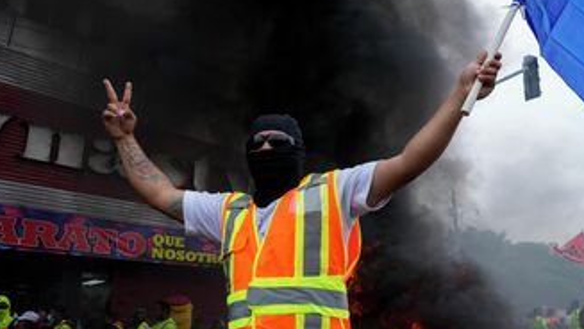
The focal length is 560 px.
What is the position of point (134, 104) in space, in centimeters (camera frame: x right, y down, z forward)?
(-290, -112, 1096)

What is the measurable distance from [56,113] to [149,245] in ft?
10.4

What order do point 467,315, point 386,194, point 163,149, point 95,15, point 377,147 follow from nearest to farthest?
1. point 386,194
2. point 467,315
3. point 377,147
4. point 95,15
5. point 163,149

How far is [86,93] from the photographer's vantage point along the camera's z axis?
1159 centimetres

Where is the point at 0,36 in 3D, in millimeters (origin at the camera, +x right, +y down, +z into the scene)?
(-5300, -2352, 11035)

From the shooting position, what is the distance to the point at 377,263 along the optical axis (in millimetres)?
6441

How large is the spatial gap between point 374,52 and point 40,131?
22.3 feet

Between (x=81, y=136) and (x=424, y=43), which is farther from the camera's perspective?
(x=81, y=136)

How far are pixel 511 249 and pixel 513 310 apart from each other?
172 ft

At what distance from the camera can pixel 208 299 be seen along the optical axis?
43.9ft

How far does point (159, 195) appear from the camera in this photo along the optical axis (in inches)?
88.1

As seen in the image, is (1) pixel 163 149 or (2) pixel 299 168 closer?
(2) pixel 299 168

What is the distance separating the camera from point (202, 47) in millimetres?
9451

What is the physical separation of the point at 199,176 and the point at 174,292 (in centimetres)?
262

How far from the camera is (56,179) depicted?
11383 mm

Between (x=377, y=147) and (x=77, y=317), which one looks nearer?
(x=377, y=147)

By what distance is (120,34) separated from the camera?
1030 centimetres

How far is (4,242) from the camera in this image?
9971mm

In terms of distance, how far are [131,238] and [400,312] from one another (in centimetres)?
752

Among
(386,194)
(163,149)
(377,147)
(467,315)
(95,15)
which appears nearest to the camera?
(386,194)

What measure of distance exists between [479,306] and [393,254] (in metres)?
1.42

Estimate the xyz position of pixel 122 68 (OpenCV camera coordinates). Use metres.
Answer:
(-3.08, -1.76, 10.79)

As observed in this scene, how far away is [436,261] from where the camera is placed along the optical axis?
20.6ft
